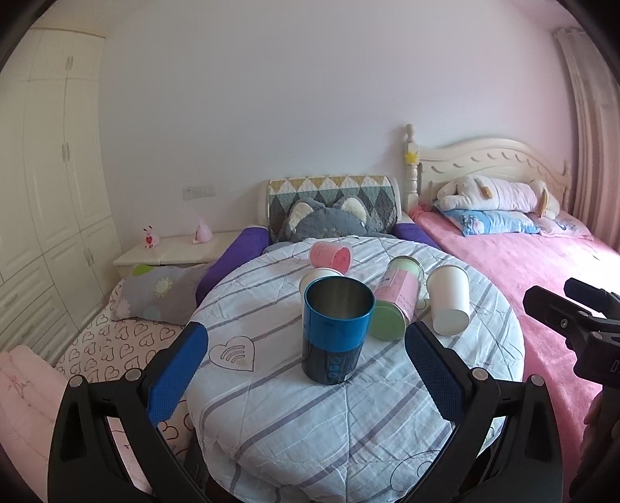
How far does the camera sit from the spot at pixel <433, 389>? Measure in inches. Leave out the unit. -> 2.9
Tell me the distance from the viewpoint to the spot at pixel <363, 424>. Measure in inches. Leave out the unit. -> 7.1
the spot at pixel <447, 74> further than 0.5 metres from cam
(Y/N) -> Y.
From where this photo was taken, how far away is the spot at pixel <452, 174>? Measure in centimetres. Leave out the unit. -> 116.4
